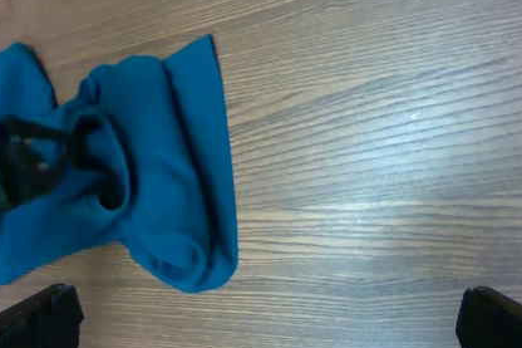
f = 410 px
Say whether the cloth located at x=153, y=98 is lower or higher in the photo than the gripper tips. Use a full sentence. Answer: In the photo, the cloth located at x=153, y=98 appears higher than the gripper tips.
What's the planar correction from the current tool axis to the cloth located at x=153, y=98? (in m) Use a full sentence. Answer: To line the gripper up with the cloth located at x=153, y=98 in its own frame, it should move 0.129 m left and 0.055 m down.
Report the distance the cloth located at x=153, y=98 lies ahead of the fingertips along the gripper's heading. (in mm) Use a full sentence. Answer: Depth-wise, along the approach, the cloth located at x=153, y=98 lies in front of the fingers by 360 mm.
